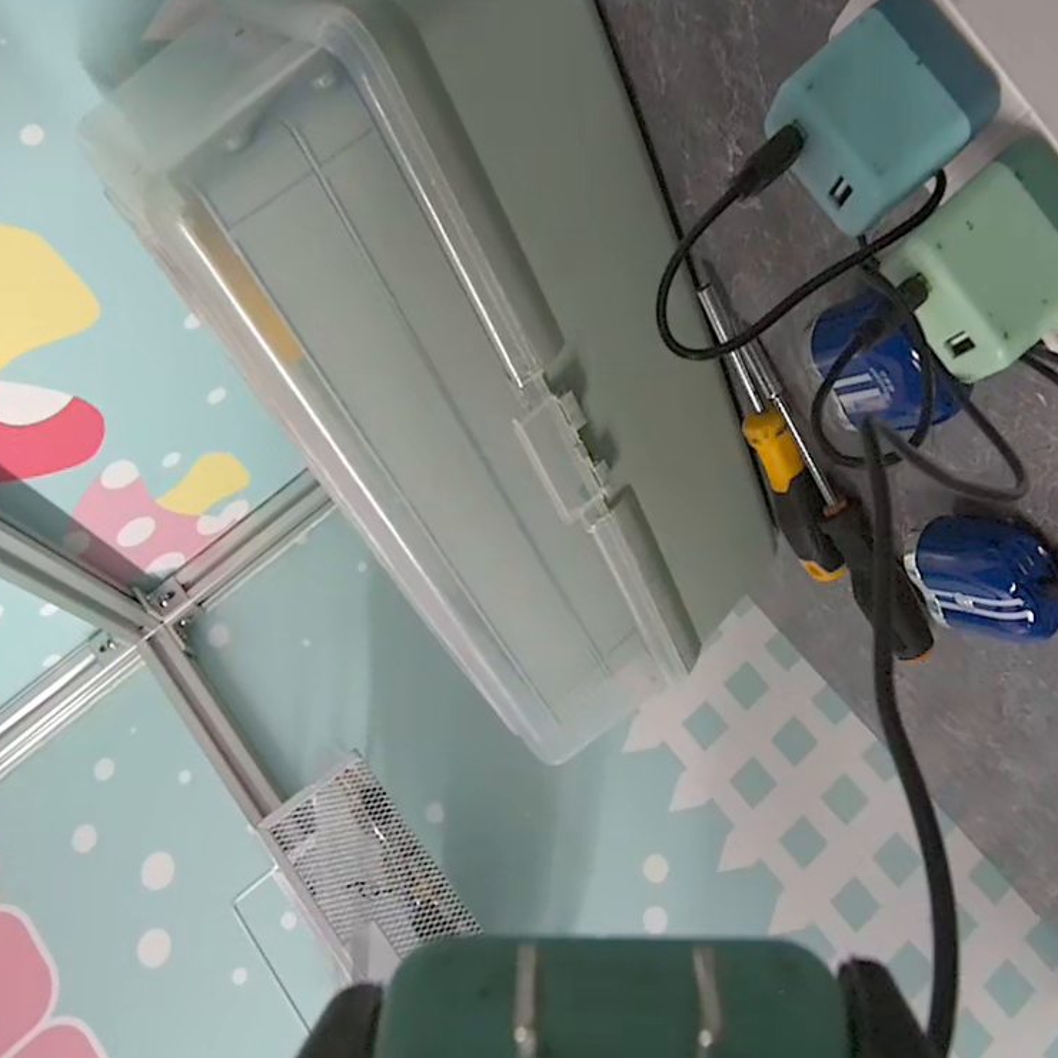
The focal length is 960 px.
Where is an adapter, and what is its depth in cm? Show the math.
Position in the image: (894, 96)
Edges: (826, 45), (934, 171)
Apparent span = sqrt((934 - 826)**2 + (171 - 45)**2) = 166 px
Actual span ~ 4.1 cm
Depth = focal length * actual span / apparent span = 960 * 4.1 / 166 = 23.7 cm
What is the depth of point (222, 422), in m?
0.79
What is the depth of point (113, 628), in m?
0.82
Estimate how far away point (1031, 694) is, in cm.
51.1
